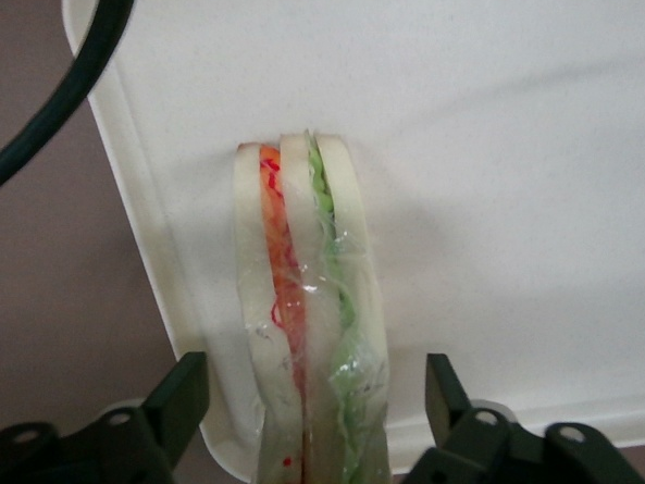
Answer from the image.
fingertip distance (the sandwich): 1 inch
